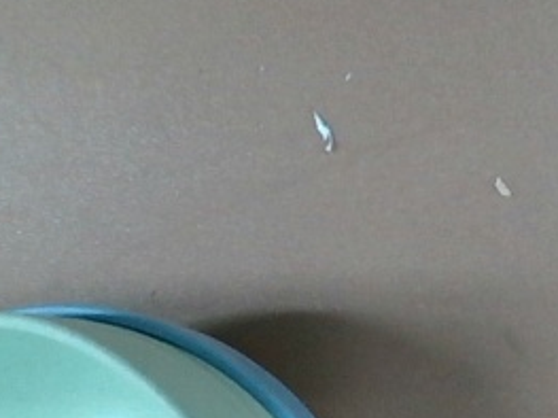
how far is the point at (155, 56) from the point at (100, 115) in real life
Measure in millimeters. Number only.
22
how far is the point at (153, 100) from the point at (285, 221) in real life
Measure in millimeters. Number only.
48
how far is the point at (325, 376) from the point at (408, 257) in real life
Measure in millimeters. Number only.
38
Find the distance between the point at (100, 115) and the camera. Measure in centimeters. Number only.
23.5
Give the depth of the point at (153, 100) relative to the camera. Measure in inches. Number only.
9.1
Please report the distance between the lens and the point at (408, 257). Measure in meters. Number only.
0.207
